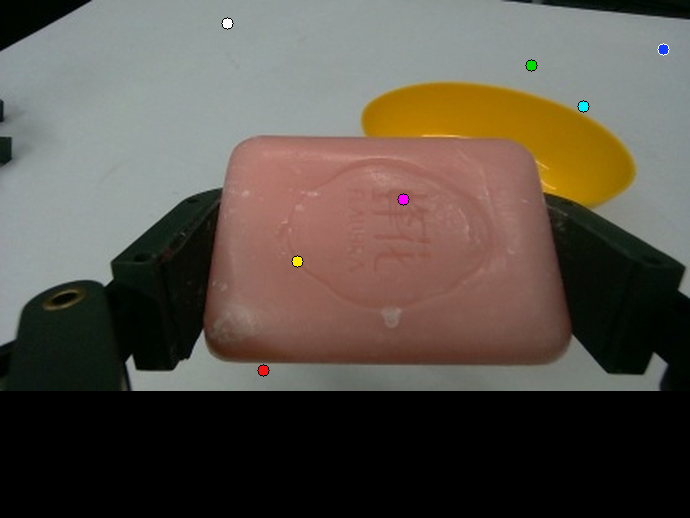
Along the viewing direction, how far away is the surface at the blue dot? 277 millimeters
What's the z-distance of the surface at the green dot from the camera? 286 millimeters
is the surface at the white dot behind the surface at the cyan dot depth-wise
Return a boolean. true
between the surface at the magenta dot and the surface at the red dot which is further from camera the surface at the red dot
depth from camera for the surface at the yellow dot 73 millimeters
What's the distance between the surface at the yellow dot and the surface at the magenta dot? 26 millimeters
